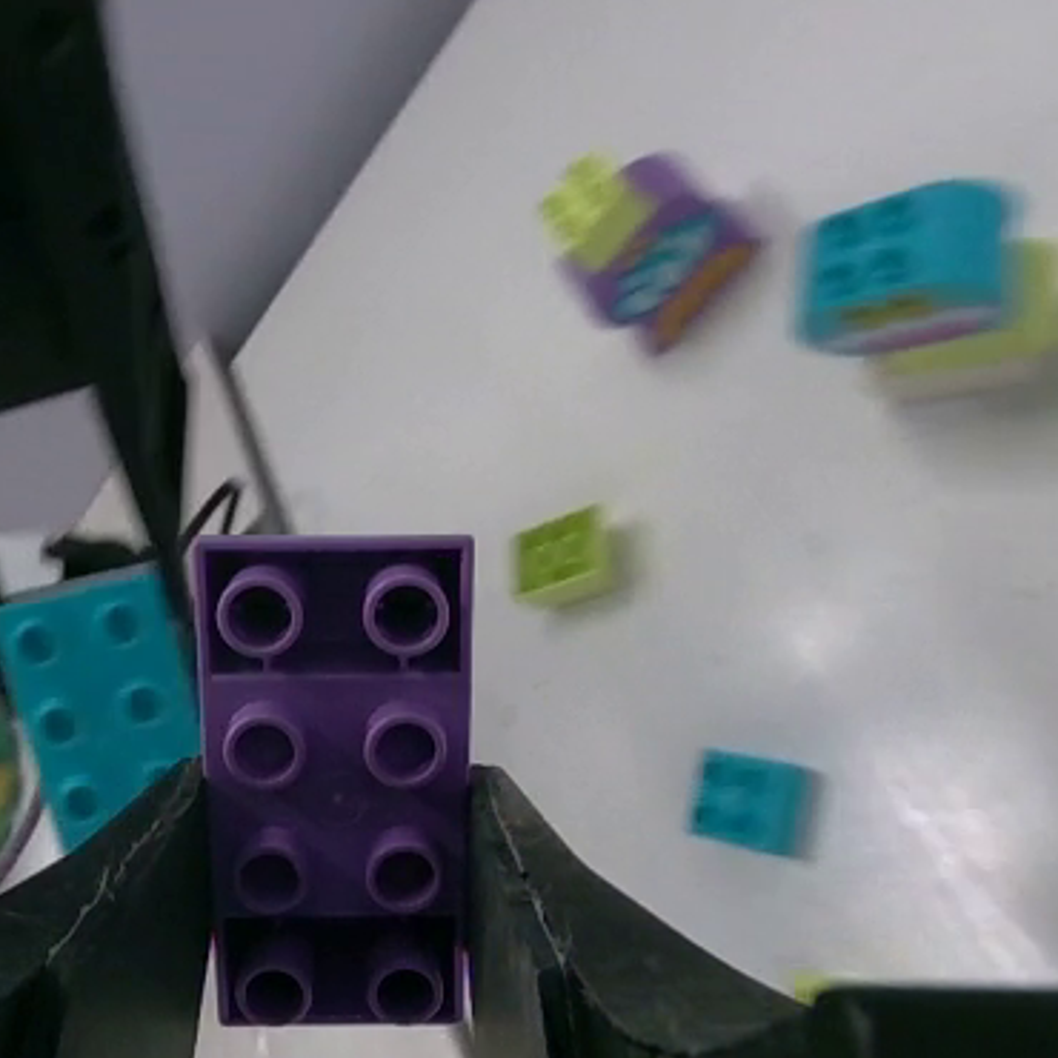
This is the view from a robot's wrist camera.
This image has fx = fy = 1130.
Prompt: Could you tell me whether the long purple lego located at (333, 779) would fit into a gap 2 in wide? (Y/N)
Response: Y

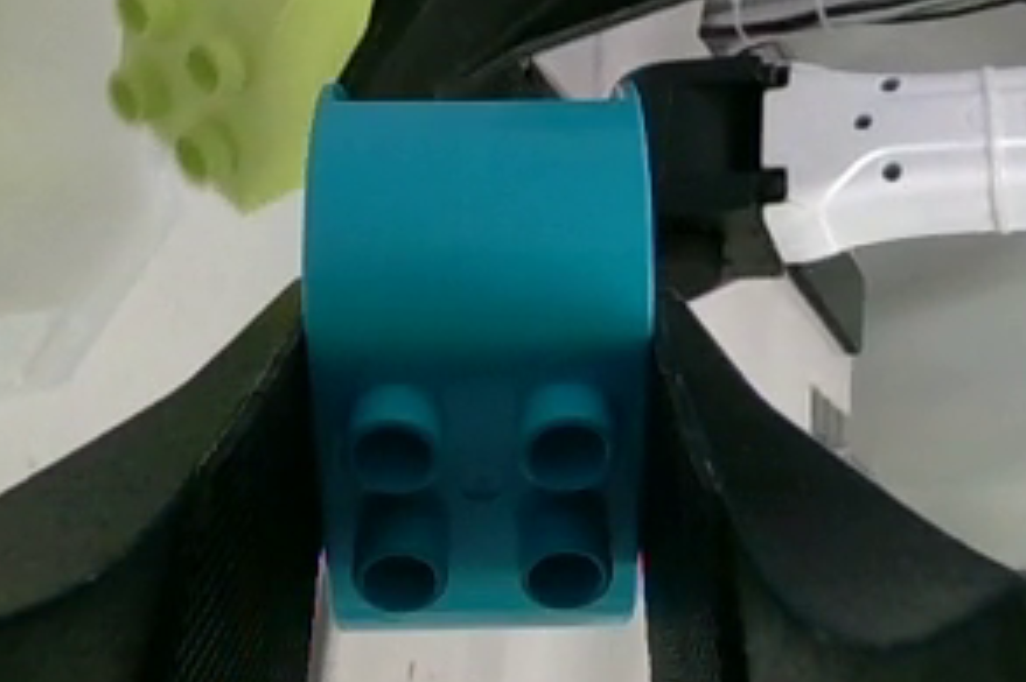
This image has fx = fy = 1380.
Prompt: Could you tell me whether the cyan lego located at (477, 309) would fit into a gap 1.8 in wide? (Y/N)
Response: Y

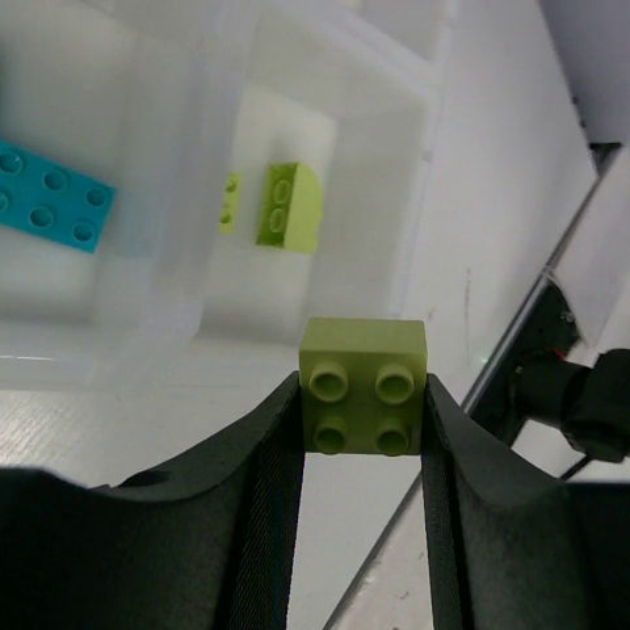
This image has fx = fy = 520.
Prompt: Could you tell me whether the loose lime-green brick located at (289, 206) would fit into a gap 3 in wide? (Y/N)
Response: Y

